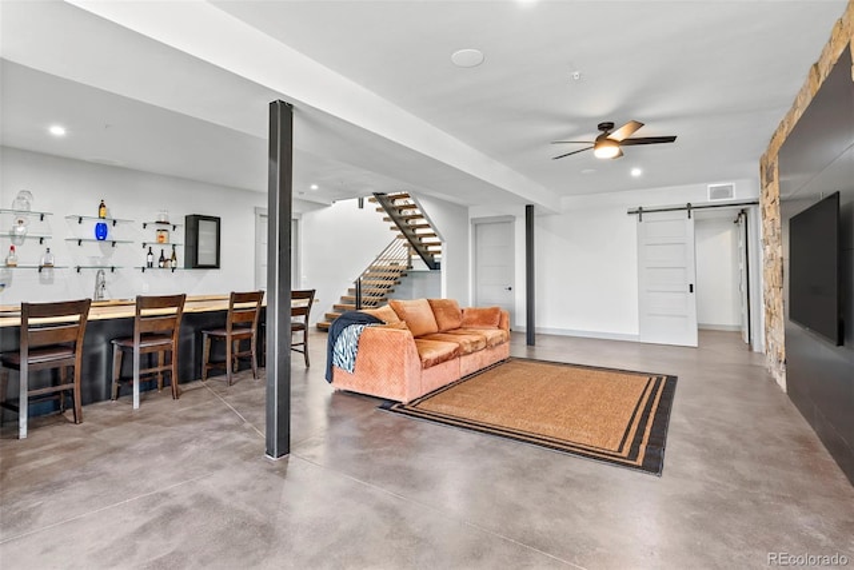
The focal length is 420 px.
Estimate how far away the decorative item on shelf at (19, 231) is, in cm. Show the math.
Opposite edges: (21, 217), (15, 245)
Actual size ≈ 33.1 cm
Size in the image = √((21 - 15)² + (245 - 217)²) = 29 px
Distance from the camera = focal length × actual size / size in the image = 420 × 33.1 / 29 = 479.4 cm
